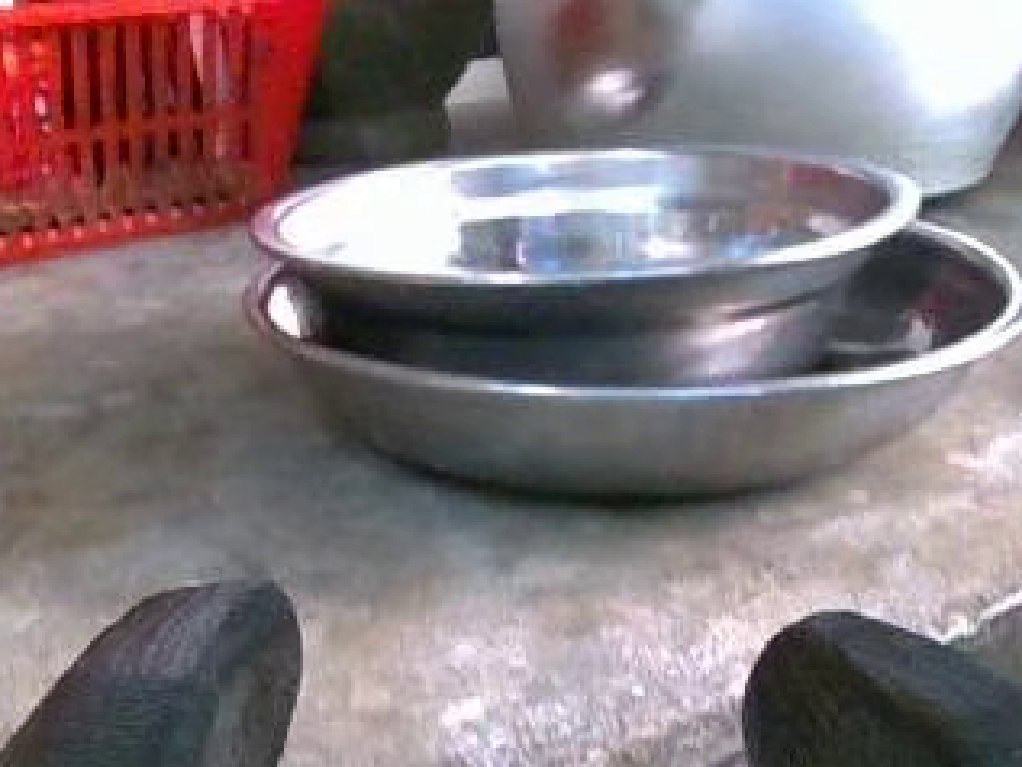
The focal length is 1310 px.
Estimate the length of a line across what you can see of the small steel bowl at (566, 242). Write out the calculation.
Real span ~ 12.0 cm
Edges: (266, 249), (888, 235)
Span in pixels = sqrt((888 - 266)**2 + (249 - 235)**2) = 622 px
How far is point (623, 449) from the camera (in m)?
0.222
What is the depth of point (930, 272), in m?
0.283
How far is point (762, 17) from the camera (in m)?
0.411
